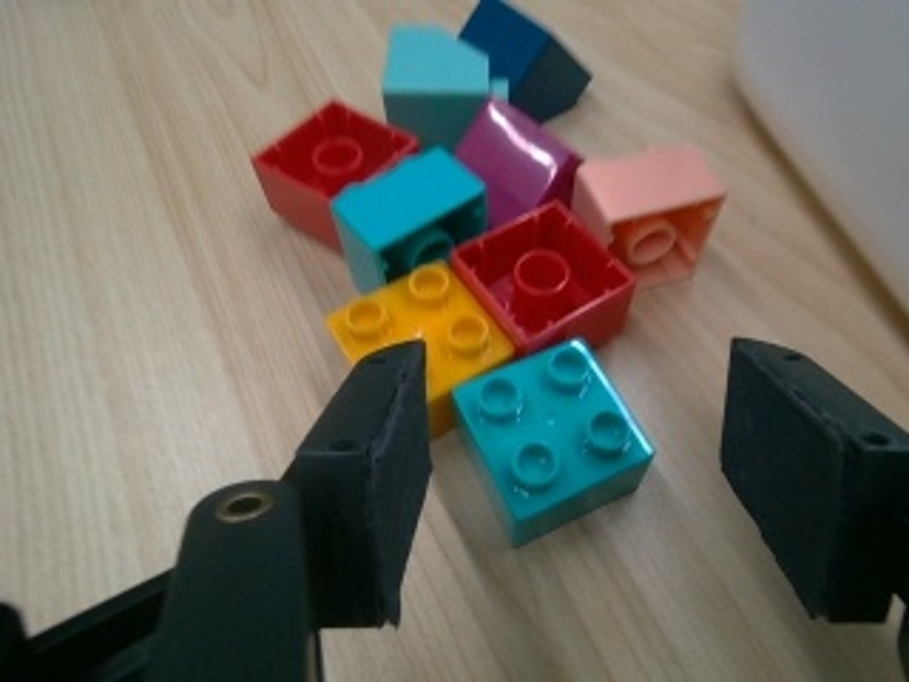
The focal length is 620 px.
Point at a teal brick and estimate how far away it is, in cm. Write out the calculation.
Location: (549, 433)
Opposite edges: (516, 361), (588, 509)
Span in pixels = sqrt((588 - 516)^2 + (509 - 361)^2) = 165 px
Real span: about 3.4 cm
Distance from the camera = focal length * real span / span in pixels = 620 * 3.4 / 165 = 12.8 cm
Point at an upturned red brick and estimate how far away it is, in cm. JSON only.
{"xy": [543, 277], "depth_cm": 14.8}
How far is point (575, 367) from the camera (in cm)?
13.0
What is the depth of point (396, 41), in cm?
17.5
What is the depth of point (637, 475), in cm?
12.8
